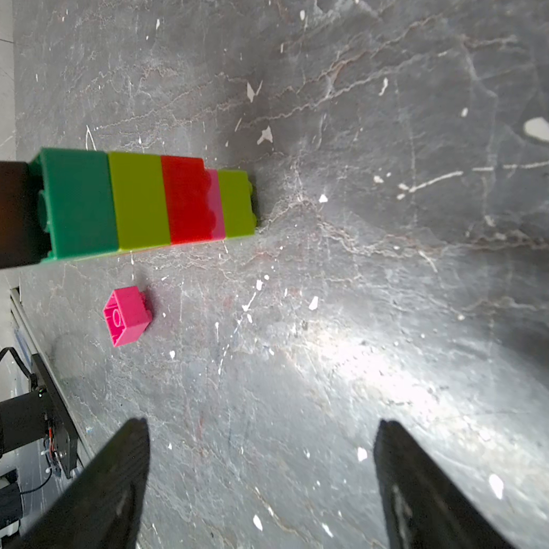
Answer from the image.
> Assuming the green block at (135, 170) and the small square magenta plastic brick at (128, 316) were identical in real size, which would cover more pixels, the small square magenta plastic brick at (128, 316) or the green block at (135, 170)?
the green block
> Which side of centre, left or right, is the only one the small square magenta plastic brick at (128, 316) is absent from?
right
> Turning the photo 90 degrees so its left edge becomes the bottom, would the green block at (135, 170) be above or below the gripper?
below
